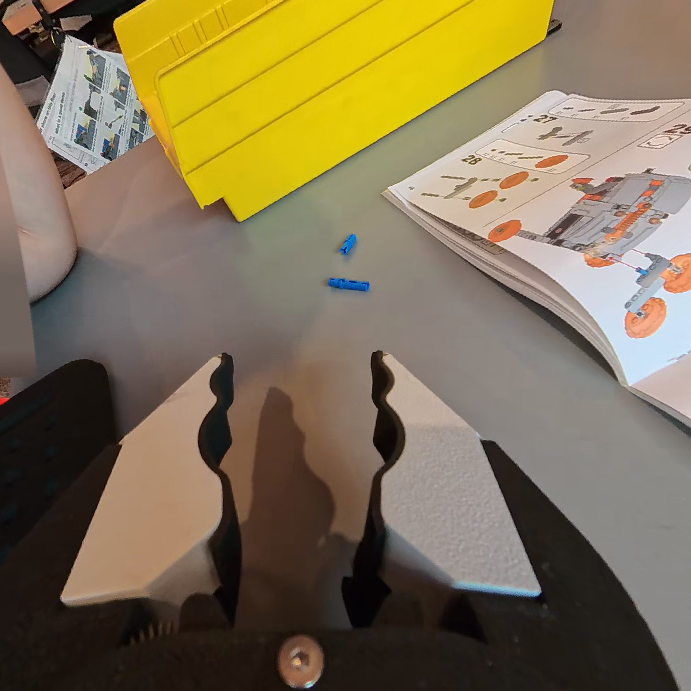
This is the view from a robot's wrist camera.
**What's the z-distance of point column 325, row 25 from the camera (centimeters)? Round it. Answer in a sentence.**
The camera is separated from point column 325, row 25 by 24 cm.

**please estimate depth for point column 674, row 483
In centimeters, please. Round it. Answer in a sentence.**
From the viewpoint of this photo, point column 674, row 483 is 13 cm away.

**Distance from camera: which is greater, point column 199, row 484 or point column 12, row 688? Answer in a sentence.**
Of point column 199, row 484 and point column 12, row 688, the one with the larger depth is point column 199, row 484.

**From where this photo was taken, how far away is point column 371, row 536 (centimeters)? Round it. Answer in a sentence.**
The camera is separated from point column 371, row 536 by 14 cm.

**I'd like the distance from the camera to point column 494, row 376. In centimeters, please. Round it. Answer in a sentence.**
Seen from the camera, point column 494, row 376 lies at a depth of 17 cm.

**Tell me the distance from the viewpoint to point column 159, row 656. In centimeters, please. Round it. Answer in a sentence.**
By my estimate, point column 159, row 656 is 4 cm from the camera.

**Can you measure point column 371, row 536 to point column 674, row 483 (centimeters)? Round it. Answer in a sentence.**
A straight line from point column 371, row 536 to point column 674, row 483 would be 10 cm long.

